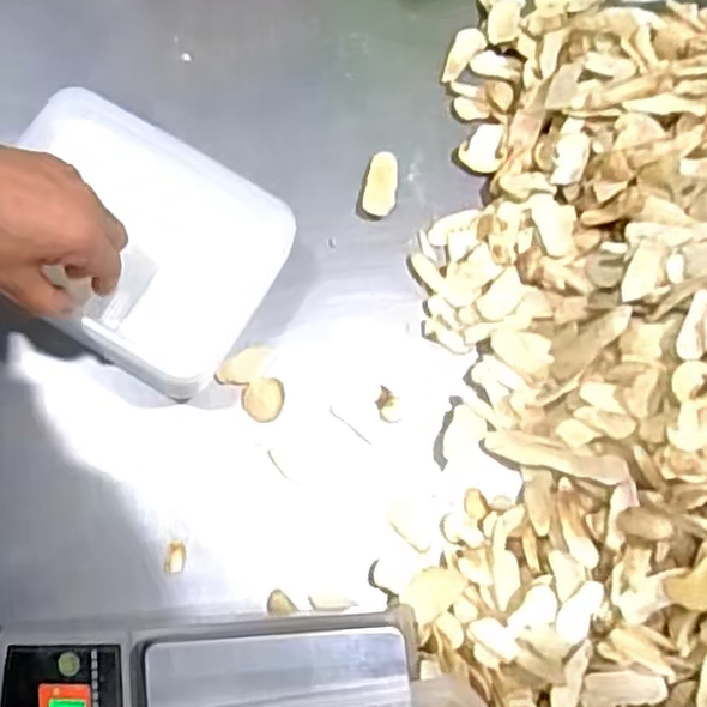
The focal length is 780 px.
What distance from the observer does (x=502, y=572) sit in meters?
0.534

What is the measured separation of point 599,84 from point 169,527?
0.417 metres

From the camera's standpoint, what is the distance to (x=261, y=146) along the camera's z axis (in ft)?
1.905

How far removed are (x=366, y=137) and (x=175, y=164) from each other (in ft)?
0.527

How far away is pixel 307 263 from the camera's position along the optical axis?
564mm

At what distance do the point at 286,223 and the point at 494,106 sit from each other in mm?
201

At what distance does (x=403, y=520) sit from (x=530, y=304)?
17.1 centimetres

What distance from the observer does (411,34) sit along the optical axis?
2.055 feet

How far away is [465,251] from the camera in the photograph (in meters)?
0.585

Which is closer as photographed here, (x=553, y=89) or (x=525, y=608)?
(x=525, y=608)

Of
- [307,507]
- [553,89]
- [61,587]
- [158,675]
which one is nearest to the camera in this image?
[158,675]

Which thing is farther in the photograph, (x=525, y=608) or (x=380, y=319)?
(x=380, y=319)

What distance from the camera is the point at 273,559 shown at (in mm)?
512

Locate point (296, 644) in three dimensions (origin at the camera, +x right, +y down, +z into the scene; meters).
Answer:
(-0.033, 0.154, 0.416)

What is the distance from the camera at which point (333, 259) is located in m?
0.571

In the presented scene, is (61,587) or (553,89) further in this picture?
(553,89)

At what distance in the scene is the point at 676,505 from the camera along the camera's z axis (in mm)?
519

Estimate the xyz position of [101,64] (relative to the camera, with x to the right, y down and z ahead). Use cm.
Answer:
(-19.3, -22.1, 57.4)

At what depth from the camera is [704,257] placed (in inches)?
20.74

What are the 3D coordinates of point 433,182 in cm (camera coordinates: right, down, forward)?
(5.1, -12.4, 60.5)

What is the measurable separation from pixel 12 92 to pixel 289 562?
0.392 meters

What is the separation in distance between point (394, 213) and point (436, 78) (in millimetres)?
113

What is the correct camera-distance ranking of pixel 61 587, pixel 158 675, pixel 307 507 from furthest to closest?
pixel 307 507, pixel 61 587, pixel 158 675
